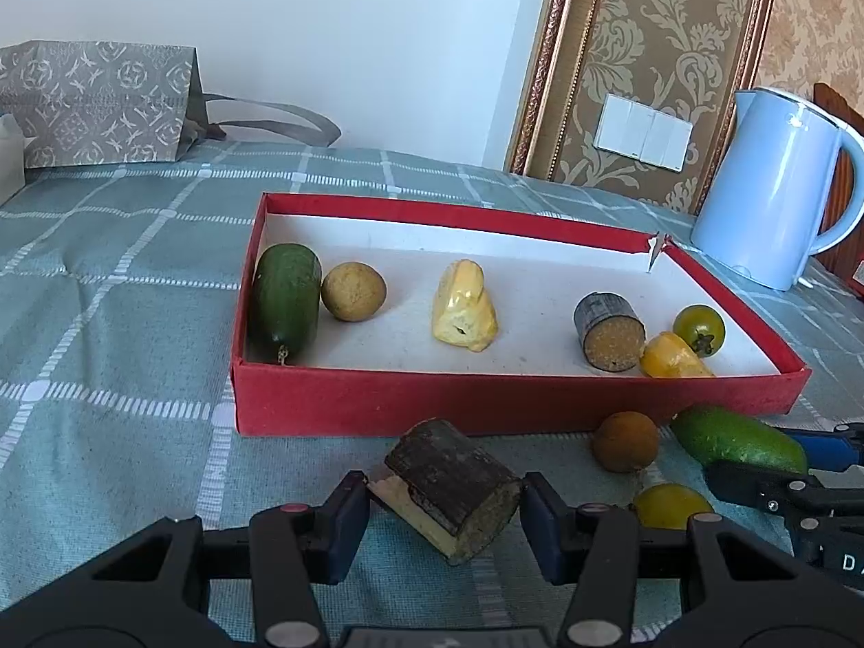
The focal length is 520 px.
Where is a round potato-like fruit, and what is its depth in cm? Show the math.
Location: (352, 292)
Edges: (331, 270), (374, 313)
Size in the image = sqrt((374 - 331)**2 + (313 - 270)**2) = 61 px
Real size ~ 3.0 cm
Distance = focal length * real size / size in the image = 520 * 3.0 / 61 = 25.6 cm
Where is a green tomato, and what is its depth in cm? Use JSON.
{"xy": [699, 326], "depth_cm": 29.2}
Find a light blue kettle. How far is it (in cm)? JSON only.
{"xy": [761, 214], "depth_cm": 50.6}
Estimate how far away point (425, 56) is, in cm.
68.8
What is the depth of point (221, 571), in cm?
9.0
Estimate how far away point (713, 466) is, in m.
0.208
